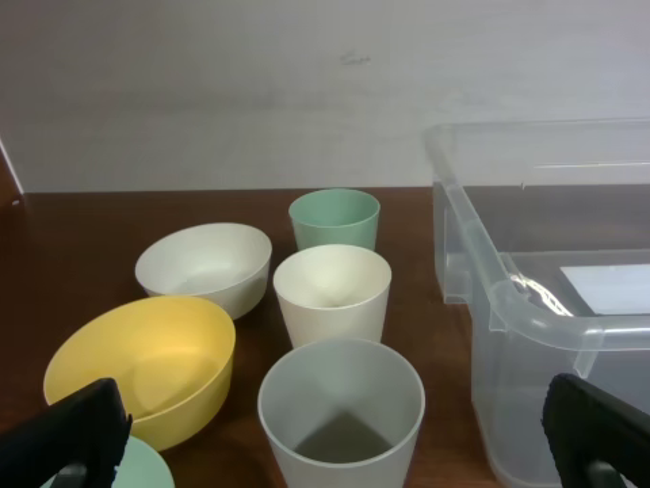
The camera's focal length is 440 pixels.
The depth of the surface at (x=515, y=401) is 224 millimetres.
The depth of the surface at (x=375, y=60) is 550 millimetres.
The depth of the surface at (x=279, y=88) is 580 millimetres.
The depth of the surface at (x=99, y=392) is 87 millimetres.
